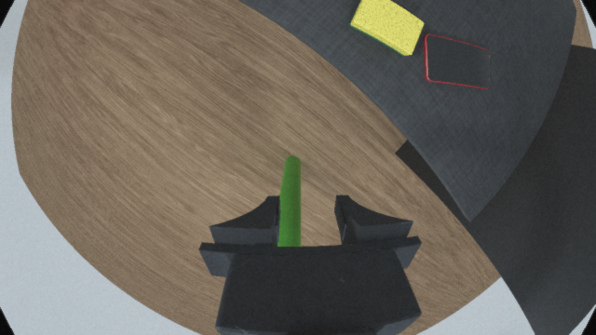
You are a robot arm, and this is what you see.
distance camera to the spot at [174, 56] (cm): 87
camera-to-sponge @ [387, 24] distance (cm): 19
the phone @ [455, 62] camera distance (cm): 22
